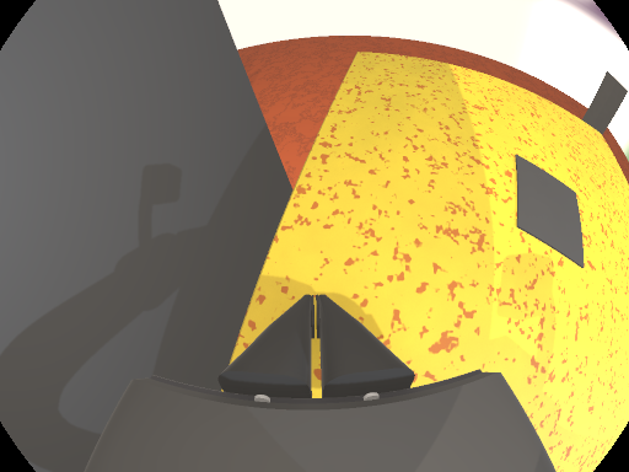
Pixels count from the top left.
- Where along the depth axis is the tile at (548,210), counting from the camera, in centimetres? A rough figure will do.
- approx. 12 centimetres
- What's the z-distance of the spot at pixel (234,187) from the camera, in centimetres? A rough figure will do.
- approx. 47 centimetres
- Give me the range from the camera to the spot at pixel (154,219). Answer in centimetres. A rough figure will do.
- approx. 28 centimetres
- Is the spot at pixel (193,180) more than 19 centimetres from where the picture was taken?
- yes
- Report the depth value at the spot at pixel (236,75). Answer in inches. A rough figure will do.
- approx. 14 inches
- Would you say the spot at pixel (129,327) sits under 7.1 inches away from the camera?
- no
